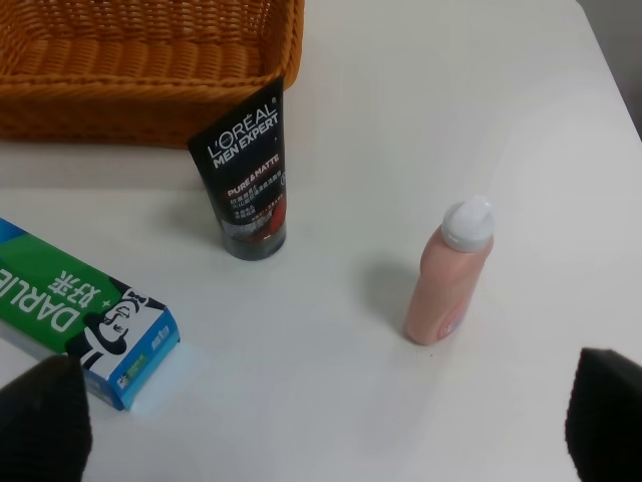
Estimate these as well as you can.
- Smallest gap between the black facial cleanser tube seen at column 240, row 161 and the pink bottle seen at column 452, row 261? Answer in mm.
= 107
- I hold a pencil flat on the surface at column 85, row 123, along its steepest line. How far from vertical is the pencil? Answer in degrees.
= 19
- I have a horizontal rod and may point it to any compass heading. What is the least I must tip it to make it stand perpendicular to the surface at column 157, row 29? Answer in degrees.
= 19
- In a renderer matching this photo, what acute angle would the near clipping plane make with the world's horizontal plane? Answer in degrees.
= 37
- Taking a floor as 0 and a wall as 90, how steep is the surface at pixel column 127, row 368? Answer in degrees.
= 82
